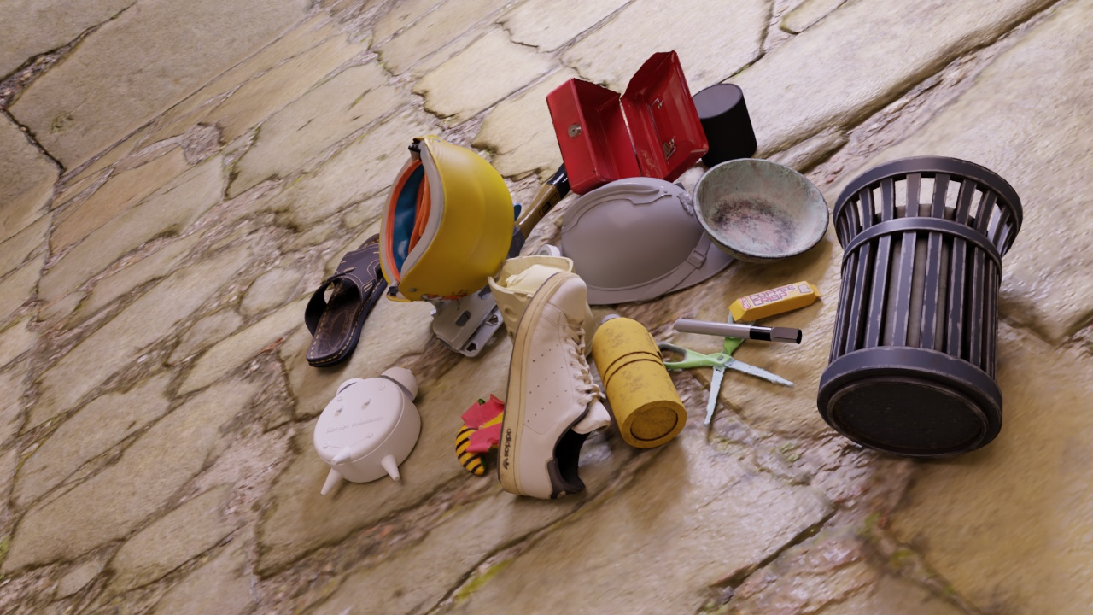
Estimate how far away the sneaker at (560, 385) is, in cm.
81.5
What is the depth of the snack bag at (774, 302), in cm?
85.6
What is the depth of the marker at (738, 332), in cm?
84.6
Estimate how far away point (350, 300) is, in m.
1.157
